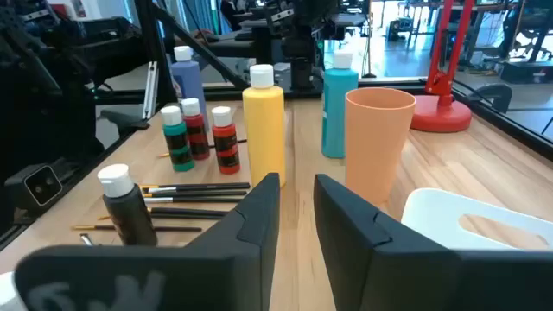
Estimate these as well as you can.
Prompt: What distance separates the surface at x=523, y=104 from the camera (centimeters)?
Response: In this image, the depth of the surface at x=523, y=104 is roughly 280.4 cm.

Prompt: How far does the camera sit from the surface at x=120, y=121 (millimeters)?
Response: The range from the camera to the surface at x=120, y=121 is 637 mm.

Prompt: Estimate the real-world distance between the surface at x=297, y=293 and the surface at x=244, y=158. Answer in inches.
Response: The straight-line distance between the surface at x=297, y=293 and the surface at x=244, y=158 is 10.2 in.

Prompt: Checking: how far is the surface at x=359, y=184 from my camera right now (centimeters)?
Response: The z-distance from the camera to the surface at x=359, y=184 is 34.9 cm.

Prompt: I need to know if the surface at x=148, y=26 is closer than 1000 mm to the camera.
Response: Yes.

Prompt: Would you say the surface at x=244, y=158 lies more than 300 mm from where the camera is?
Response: Yes.

